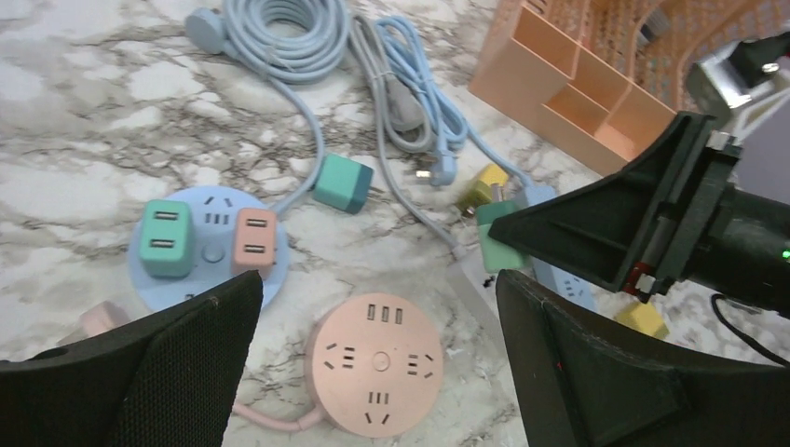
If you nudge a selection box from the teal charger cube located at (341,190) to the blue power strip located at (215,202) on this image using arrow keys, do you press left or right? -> left
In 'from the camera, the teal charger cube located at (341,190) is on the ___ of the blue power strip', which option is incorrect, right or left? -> left
